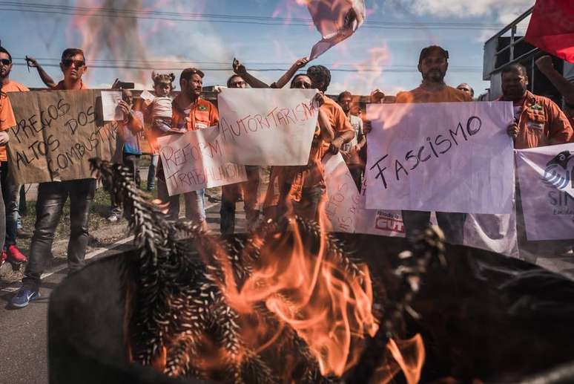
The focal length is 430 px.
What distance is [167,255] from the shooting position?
131 cm

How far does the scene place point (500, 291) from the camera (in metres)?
1.39

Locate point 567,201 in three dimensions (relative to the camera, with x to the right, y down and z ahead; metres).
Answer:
(2.52, 0.09, 3.88)

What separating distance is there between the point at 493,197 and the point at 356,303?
2231mm

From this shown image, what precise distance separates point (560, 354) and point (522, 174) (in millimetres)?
3132

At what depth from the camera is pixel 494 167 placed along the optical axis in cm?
338

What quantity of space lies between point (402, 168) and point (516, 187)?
1.31 m

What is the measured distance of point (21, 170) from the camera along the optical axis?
11.3 ft

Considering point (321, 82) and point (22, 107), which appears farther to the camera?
point (321, 82)

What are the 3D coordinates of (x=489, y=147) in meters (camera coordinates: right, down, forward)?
(1.60, -0.35, 3.42)

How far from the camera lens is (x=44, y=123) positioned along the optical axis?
3467mm

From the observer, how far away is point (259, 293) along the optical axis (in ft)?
5.29

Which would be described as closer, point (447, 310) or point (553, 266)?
point (447, 310)

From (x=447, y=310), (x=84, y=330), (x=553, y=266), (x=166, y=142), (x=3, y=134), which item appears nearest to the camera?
(x=84, y=330)

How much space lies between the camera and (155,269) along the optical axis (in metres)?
1.29

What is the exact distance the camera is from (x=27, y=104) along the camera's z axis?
346 cm

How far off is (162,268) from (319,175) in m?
2.91

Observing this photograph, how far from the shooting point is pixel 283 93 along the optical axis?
3865mm

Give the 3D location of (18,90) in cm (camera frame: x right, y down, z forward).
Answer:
(-247, -94, 397)

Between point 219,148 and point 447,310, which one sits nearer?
point 447,310

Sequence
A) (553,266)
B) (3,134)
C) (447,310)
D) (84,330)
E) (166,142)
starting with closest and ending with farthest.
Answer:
(84,330) → (447,310) → (3,134) → (166,142) → (553,266)

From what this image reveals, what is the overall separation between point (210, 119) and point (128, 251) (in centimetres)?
296

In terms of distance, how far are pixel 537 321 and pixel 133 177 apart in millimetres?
1251
